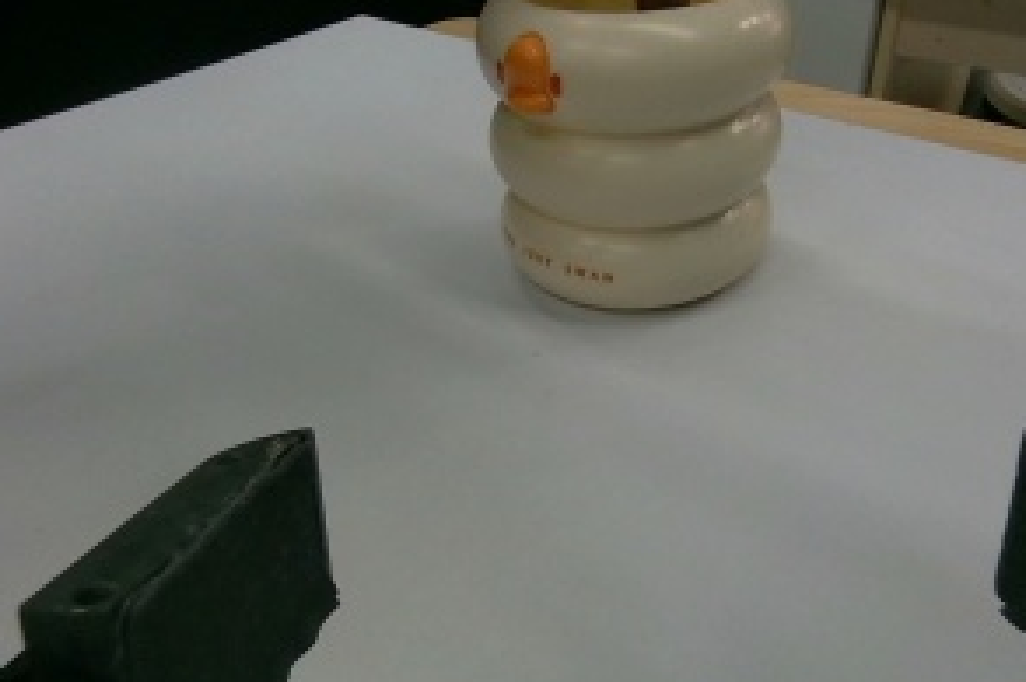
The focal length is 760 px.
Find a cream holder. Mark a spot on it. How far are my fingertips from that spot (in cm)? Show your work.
Where the fingertips would meet: at (657, 456), depth ≈ 11.2 cm
Cream holder: at (639, 113), depth ≈ 22.6 cm
Forward = object depth − fingertip depth = 22.6 − 11.2 = 11.4 cm
Right of the fingertips ≈ 0.4 cm
Down from the fingertips ≈ -9.5 cm
Distance = √(forward² + right² + down²) = √(11.4² + 0.4² + (-9.5)²) = 14.8 cm
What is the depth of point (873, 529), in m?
0.199
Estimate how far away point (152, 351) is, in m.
0.273
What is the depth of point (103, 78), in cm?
73.8
